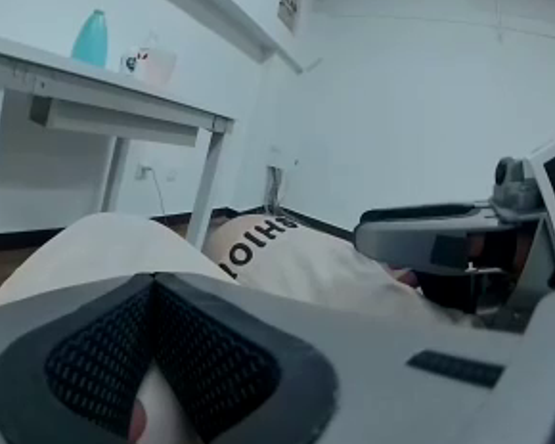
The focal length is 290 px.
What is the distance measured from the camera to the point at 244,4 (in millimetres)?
1439

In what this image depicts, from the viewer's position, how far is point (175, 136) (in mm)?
764

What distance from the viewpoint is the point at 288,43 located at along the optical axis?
2.13 m

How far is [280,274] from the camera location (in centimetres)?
25.1

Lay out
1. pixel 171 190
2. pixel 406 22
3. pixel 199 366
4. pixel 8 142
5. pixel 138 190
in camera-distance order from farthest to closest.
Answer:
pixel 406 22 > pixel 171 190 > pixel 138 190 > pixel 8 142 > pixel 199 366

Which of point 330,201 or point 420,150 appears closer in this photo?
point 420,150

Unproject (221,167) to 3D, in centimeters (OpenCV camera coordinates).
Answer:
(-18.0, -17.7, 95.5)

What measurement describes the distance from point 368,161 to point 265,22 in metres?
1.50

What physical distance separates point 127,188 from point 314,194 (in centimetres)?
187.9

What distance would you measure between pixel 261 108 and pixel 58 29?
1.74 metres

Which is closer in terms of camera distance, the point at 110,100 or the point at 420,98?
the point at 110,100

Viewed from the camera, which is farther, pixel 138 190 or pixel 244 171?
pixel 244 171

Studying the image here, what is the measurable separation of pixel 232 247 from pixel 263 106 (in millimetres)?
2215

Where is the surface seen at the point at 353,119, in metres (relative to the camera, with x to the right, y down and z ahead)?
(0.709, -0.865, 2.625)

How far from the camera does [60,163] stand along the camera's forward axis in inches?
35.57

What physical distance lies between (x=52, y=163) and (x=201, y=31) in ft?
3.73

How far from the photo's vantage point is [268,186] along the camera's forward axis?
2765mm

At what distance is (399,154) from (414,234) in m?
2.65

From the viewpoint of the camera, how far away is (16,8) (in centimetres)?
49.6

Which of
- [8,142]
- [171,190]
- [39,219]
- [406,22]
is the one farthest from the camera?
[406,22]

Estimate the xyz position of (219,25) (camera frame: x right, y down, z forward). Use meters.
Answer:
(-0.276, -1.186, 1.503)

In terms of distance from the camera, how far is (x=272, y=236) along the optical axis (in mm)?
274

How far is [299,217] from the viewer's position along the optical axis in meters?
2.95
